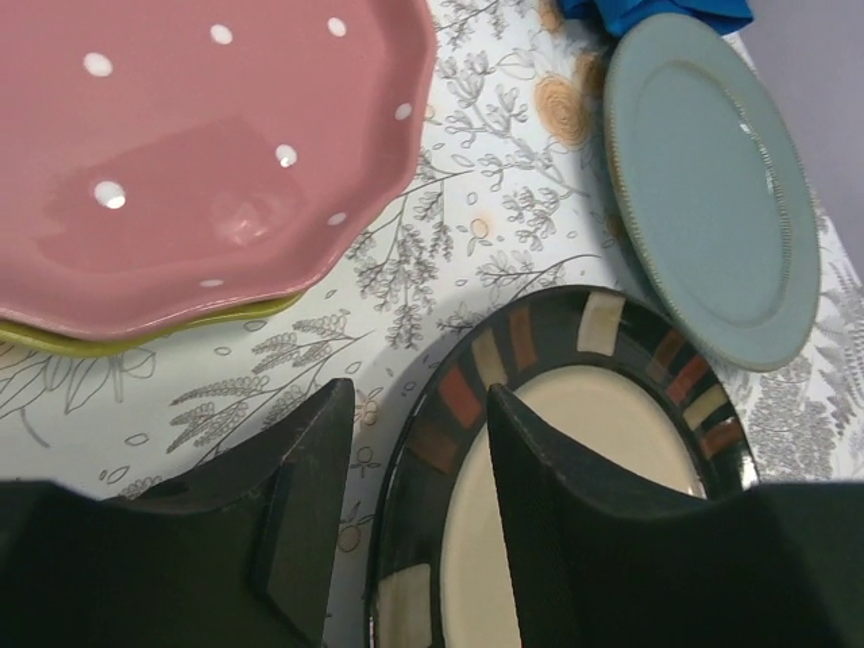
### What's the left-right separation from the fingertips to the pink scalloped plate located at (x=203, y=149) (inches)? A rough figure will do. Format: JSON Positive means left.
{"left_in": 2}

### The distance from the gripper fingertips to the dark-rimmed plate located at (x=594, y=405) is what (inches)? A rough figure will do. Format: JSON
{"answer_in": 5}

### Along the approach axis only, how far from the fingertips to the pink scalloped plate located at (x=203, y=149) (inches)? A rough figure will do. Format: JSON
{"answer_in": 2}

